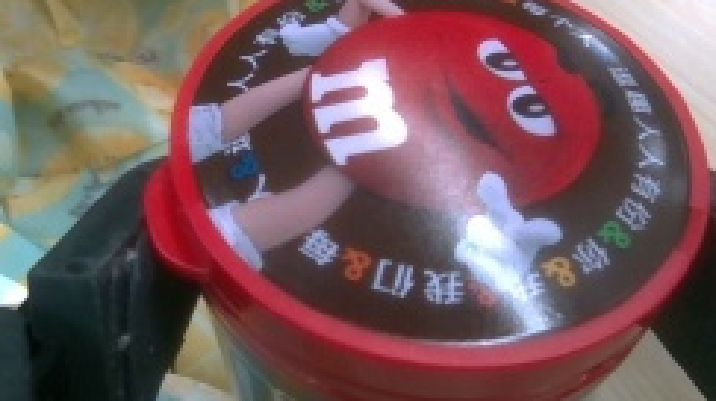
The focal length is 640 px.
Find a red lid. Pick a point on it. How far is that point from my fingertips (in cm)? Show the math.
Where the fingertips would meet: pixel (406, 184), depth ≈ 11.2 cm
Red lid: pixel (428, 201), depth ≈ 7.1 cm
Forward = object depth - fingertip depth = 7.1 - 11.2 = -4.1 cm
Right of the fingertips ≈ -0.1 cm
Down from the fingertips ≈ 0.0 cm
Total distance = √(forward² + right² + down²) = √((-4.1)² + (-0.1)² + 0.0²) = 4.1 cm
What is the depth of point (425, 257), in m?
0.067
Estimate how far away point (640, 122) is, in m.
0.081
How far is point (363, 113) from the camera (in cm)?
7.9
